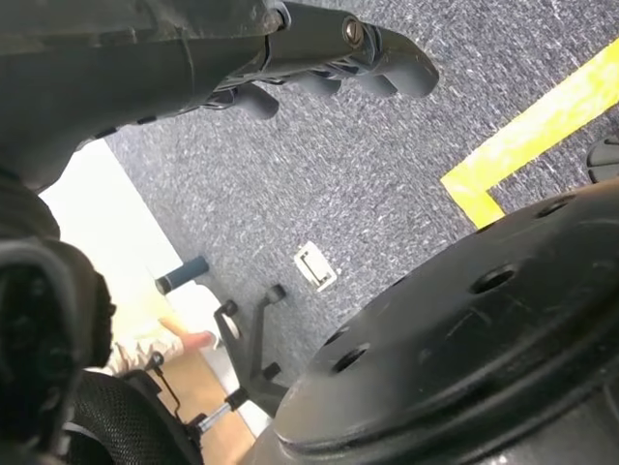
Does the camera see the point at (503, 199) from a shorter distance than the point at (613, 150)? -> no
Report the depth value at the point at (464, 57). (Unit: centimeters) No need to be exact. Leave out the unit. -> 40
What's the range from the camera to the point at (464, 98)? (Unit: centimeters) No need to be exact. Leave out the unit. -> 41
Out of the point at (530, 59) and the point at (512, 356), which one is the farther away? -> point at (530, 59)
What's the camera's distance to the point at (448, 375)? (Unit: centimeters) No need to be exact. Leave out the unit. -> 6
Let me check the distance from the point at (503, 199) to the point at (613, 150). (Unit: centimeters) No need to be exact. Leave out the unit. -> 11
